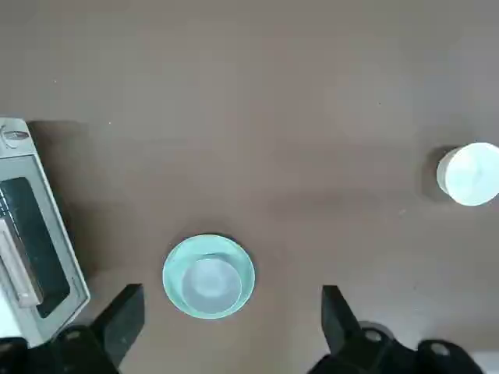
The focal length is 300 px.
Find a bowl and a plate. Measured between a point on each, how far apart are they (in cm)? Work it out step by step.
Bowl: at (471, 173), depth ~ 60.1 cm
Plate: at (175, 272), depth ~ 61.3 cm
Difference in the image plane ~ 62.8 cm
Depth difference = 61.3 - 60.1 = 1.2 cm
Distance = sqrt(difference in the image plane**2 + depth difference**2) = sqrt(62.8**2 + 1.2**2) = 62.8 cm
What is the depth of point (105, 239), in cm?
60.8
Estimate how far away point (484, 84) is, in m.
0.57
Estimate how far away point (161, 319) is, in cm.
64.5
